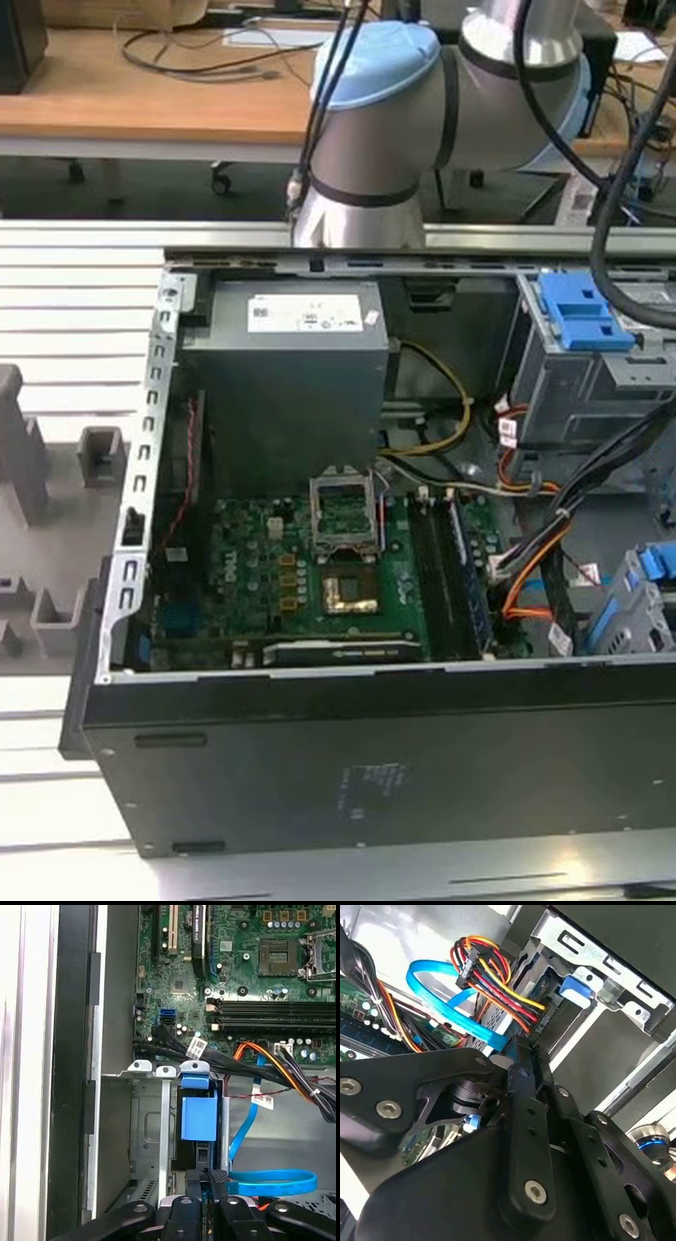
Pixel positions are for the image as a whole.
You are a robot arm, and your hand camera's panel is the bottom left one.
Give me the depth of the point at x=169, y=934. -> 30 cm
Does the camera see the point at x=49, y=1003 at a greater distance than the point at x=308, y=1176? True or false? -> true
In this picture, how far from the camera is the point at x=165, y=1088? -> 17 cm
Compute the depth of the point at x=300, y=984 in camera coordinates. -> 30 cm
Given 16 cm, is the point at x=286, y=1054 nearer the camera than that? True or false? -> false
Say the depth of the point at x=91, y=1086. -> 17 cm
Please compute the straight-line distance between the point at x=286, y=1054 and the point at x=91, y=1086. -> 18 cm
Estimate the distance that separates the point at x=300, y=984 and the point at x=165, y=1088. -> 22 cm
